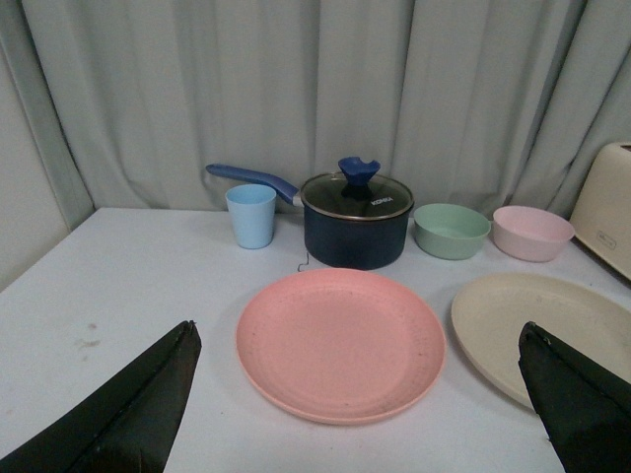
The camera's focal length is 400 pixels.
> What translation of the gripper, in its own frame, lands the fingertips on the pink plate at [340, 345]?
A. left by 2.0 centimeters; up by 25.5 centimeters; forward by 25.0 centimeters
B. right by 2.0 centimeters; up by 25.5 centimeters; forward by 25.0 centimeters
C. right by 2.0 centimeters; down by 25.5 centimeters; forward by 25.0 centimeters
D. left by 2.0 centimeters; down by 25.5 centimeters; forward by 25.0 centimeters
C
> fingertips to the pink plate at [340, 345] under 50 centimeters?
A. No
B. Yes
B
